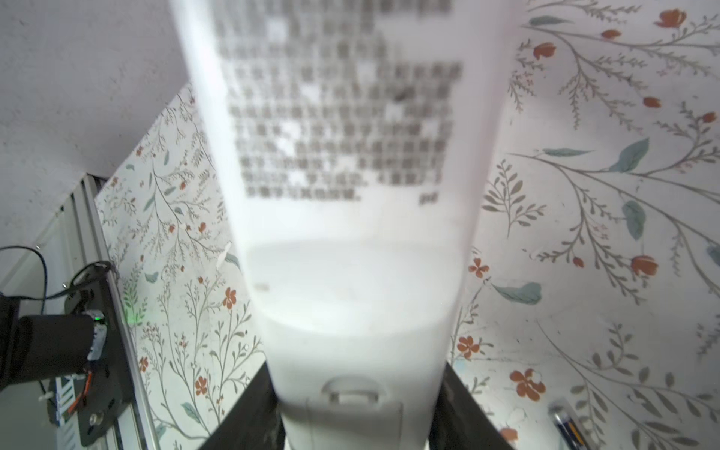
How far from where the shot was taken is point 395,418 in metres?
0.062

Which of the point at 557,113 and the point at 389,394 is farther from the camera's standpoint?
the point at 557,113

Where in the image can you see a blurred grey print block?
[339,116]

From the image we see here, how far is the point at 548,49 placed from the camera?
8.06 inches

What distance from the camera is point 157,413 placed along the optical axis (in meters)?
0.250

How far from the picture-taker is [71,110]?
0.406m

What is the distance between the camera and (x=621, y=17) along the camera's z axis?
0.625ft

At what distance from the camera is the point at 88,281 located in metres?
0.325

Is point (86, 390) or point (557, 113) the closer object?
point (557, 113)

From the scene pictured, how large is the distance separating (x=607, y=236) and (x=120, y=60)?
65.0 centimetres

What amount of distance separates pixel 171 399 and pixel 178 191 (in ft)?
0.757

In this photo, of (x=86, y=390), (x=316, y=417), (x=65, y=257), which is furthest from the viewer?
(x=65, y=257)

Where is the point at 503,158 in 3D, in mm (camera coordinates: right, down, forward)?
(113, -44, 194)

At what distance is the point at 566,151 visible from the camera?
17.9cm

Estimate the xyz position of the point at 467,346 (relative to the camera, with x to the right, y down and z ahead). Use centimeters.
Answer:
(7.3, 8.0, 16.8)

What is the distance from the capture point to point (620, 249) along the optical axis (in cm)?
15.2

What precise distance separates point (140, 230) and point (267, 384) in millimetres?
402

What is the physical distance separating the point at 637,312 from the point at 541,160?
10.1cm

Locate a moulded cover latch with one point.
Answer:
[353,389]
